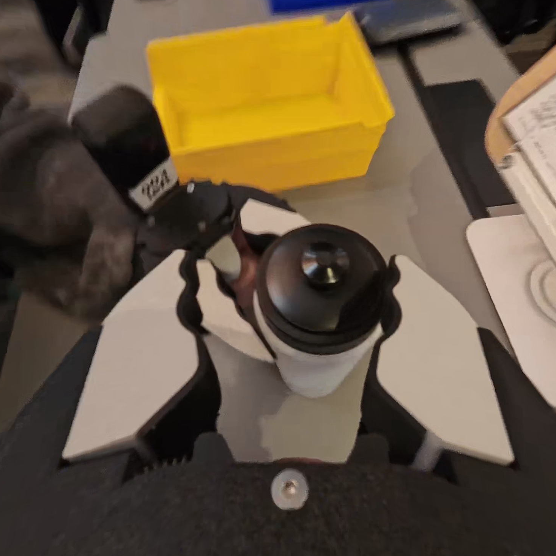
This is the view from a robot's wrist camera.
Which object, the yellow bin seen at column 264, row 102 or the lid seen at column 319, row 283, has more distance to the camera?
yellow bin
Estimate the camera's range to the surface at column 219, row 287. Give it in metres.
0.203
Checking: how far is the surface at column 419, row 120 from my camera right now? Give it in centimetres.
46.6
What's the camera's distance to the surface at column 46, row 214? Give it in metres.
0.372
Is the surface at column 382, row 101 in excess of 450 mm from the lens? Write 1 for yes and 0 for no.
0
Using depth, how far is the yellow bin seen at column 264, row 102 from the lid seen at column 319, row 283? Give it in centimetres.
47.6
